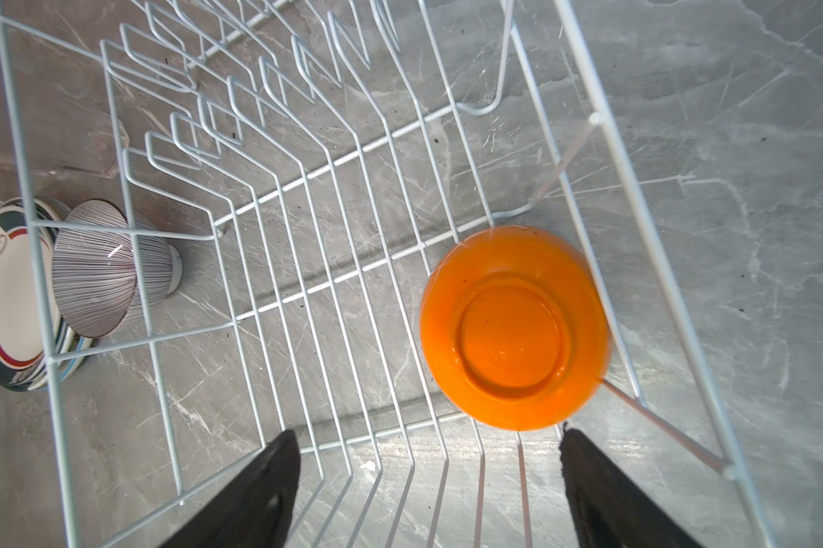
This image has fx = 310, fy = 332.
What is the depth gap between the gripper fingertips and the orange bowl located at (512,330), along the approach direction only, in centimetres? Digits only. 5.6
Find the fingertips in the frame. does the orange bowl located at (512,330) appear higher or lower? higher
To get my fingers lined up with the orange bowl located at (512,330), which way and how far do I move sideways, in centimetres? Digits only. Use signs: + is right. +4.0
